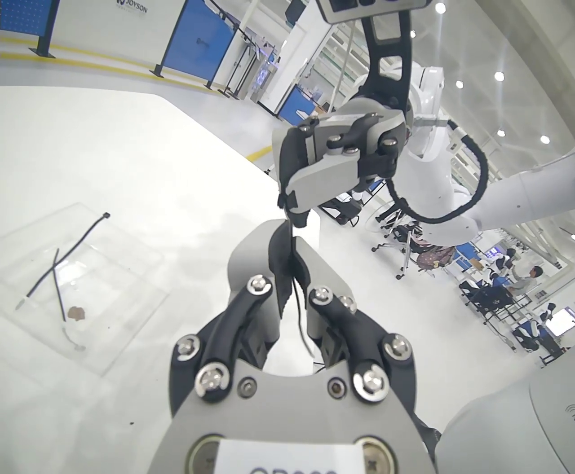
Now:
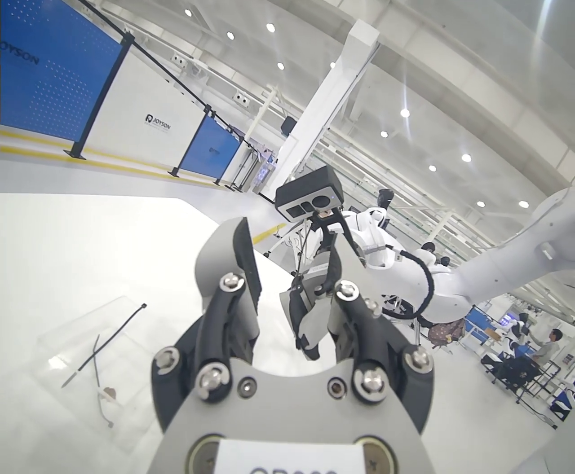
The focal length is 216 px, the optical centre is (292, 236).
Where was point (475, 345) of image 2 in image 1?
[457, 271]
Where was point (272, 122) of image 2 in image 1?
[275, 6]
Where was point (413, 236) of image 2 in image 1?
hidden
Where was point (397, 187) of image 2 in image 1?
[416, 104]
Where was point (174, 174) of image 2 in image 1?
[157, 73]
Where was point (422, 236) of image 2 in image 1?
hidden
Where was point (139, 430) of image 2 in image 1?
[113, 351]
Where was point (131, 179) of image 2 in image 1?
[107, 80]
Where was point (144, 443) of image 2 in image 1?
[121, 363]
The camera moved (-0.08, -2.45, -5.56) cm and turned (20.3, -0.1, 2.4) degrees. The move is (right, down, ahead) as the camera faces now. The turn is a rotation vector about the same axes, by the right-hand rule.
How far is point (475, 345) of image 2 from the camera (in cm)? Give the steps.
Match in image 1: (457, 271)
Lens distortion: too large to triangulate
Depth ≈ 433.3 cm
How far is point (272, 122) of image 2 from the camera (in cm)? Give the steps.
Match in image 1: (275, 6)
Lens distortion: too large to triangulate
Depth ≈ 555.0 cm
